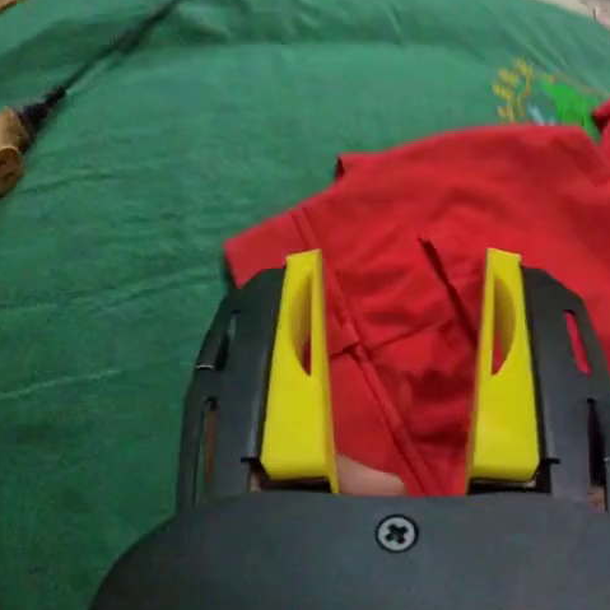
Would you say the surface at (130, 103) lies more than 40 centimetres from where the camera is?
no
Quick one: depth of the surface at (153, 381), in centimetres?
It's about 18.1 centimetres away.
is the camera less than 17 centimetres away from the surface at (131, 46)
no
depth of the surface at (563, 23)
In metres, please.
Roughly 0.328 metres.
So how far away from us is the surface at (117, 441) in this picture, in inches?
Depth: 6.7 inches.
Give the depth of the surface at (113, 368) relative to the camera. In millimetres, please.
About 181 millimetres.
